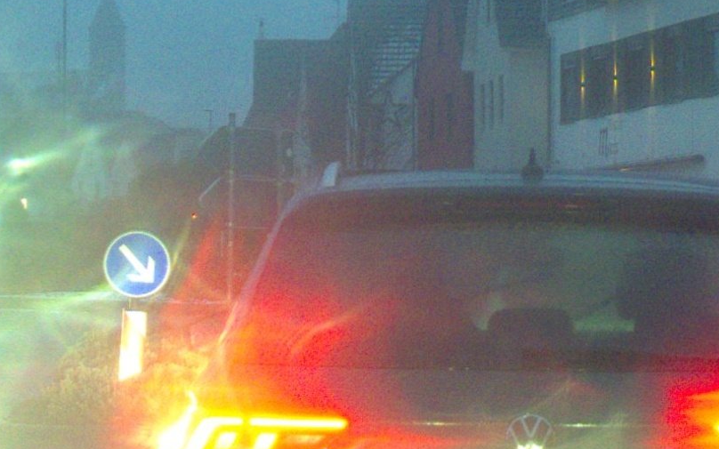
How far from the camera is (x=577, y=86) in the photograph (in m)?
76.8

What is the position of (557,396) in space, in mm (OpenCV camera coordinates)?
(421, 362, 6470)

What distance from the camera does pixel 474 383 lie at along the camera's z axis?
6.55 metres

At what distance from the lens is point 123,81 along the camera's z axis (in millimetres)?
19589

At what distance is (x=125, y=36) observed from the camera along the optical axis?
1958 centimetres

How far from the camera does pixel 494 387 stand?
255 inches

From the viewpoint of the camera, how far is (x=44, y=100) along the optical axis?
19450 mm

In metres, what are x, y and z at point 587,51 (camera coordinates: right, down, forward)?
(5.75, -4.33, 76.63)

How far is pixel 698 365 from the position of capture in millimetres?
6555

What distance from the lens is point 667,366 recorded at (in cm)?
647

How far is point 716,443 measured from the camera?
6.47 m

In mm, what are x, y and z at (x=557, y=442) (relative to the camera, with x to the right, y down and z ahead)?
(421, 461, 6478)
